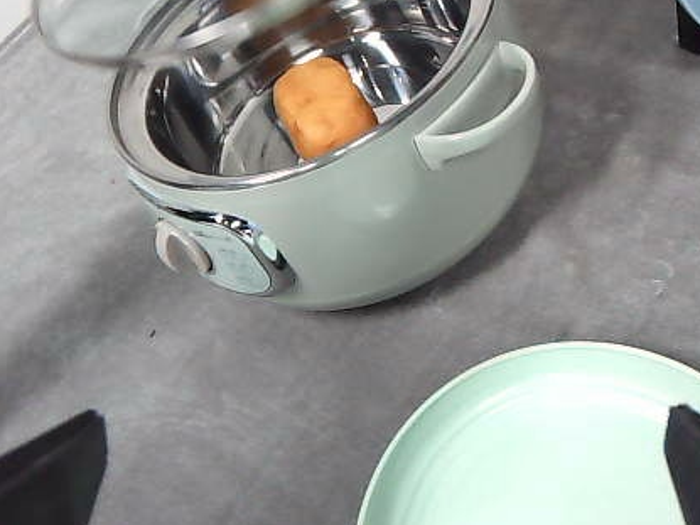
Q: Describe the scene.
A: A pale green electric pot with a shiny metal interior sits on a grey surface, with a lumpy orange-brown object inside and a clear lid above it. A light green plate is in the lower right. Dark gripper fingers show at the lower left and right edges.
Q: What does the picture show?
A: It shows a robot gripper's view of a pale green pot holding an orange-brown object, next to a light green plate on a grey surface.
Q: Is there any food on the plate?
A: No, the visible part of the plate is empty.
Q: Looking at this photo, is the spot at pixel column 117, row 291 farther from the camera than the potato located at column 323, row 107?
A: yes
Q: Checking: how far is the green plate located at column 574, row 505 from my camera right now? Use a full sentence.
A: The camera sees the green plate located at column 574, row 505 at a depth of 353 millimetres.
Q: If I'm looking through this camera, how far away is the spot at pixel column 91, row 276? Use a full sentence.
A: The camera is separated from the spot at pixel column 91, row 276 by 586 millimetres.
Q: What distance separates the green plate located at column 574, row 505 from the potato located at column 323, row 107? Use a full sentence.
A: The segment joining the green plate located at column 574, row 505 and the potato located at column 323, row 107 has a length of 253 millimetres.
